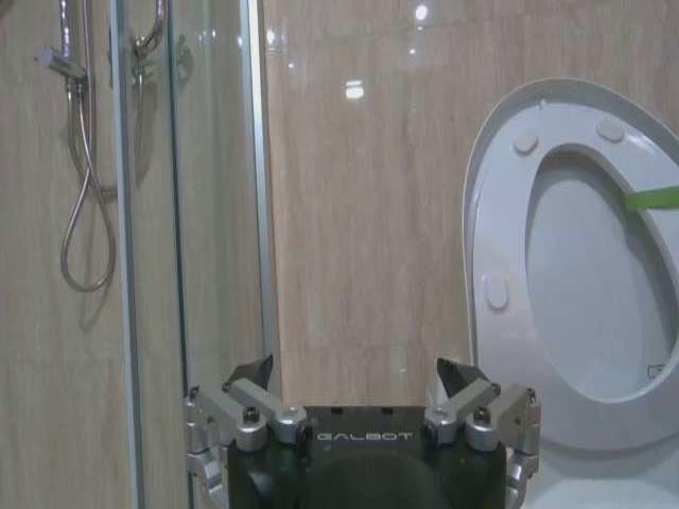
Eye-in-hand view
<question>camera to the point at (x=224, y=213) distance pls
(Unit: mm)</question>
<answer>648 millimeters.</answer>
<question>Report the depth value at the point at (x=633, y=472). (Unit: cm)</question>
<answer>45 centimeters.</answer>
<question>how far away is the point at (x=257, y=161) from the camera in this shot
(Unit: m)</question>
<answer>0.81 meters.</answer>
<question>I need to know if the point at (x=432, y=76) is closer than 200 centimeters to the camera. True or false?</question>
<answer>True.</answer>
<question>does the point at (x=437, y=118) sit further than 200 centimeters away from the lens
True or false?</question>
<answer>False.</answer>
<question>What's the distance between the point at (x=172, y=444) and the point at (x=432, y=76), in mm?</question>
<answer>792 millimeters.</answer>
